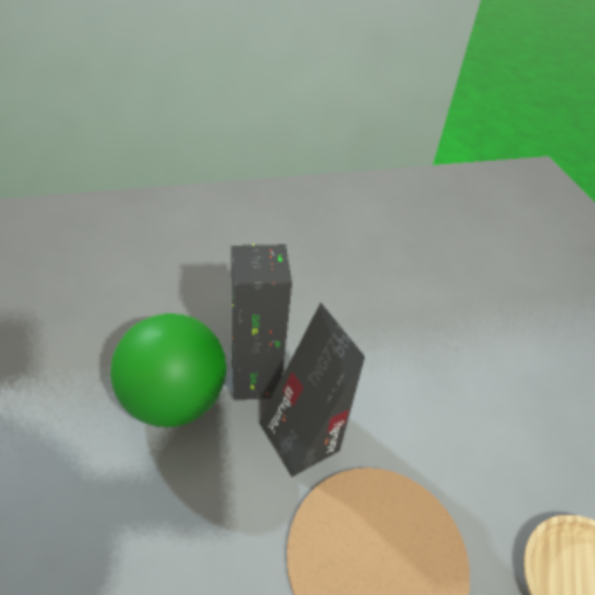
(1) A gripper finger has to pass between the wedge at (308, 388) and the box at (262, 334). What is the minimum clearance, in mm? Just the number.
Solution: 9
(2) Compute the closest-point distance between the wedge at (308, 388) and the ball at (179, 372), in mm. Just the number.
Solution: 29
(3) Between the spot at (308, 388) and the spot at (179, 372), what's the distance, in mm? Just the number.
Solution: 71
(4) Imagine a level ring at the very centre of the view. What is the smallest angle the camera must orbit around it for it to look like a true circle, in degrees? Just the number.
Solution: 43
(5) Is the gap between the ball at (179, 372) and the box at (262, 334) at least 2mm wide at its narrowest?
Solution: Yep.
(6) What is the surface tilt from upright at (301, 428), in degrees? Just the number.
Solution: 20
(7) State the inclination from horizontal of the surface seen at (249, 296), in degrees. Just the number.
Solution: 90
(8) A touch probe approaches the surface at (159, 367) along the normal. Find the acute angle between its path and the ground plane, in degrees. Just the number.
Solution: 56
